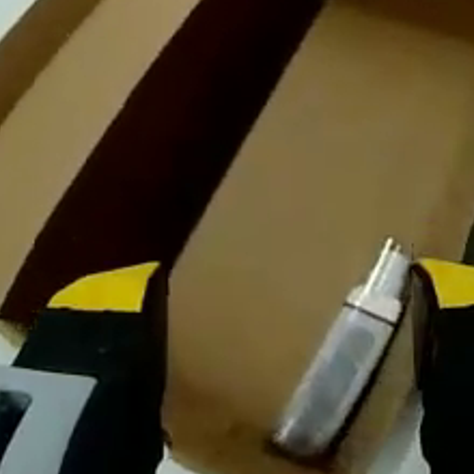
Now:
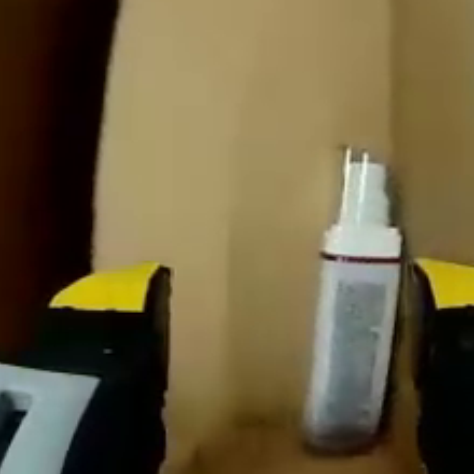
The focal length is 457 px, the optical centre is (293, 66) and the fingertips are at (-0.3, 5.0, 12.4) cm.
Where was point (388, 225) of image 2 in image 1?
[396, 298]
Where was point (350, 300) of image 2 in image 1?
[350, 338]
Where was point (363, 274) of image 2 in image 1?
[367, 324]
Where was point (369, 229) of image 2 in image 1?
[383, 297]
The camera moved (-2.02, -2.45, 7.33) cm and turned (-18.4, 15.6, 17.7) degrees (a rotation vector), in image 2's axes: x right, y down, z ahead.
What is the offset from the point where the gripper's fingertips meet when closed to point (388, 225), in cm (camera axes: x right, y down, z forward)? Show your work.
Same point in image 1: (396, 298)
Lens distortion: too large to triangulate
Depth by eye ≈ 15.8 cm
Right of the camera ≈ 3.5 cm
Down from the camera ≈ 5.8 cm
Offset = (right, down, depth) − fingertips = (3.5, 5.8, 15.8) − (-0.3, 5.0, 12.4) = (3.8, 0.8, 3.4) cm
If I closed now, would that point be between the fingertips? no
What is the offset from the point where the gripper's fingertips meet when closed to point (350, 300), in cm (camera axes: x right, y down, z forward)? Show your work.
Same point in image 1: (350, 338)
Lens distortion: too large to triangulate
Depth by eye ≈ 14.3 cm
Right of the camera ≈ 2.0 cm
Down from the camera ≈ 8.1 cm
Offset = (right, down, depth) − fingertips = (2.0, 8.1, 14.3) − (-0.3, 5.0, 12.4) = (2.3, 3.1, 1.9) cm
If I closed now, would that point be between the fingertips? no
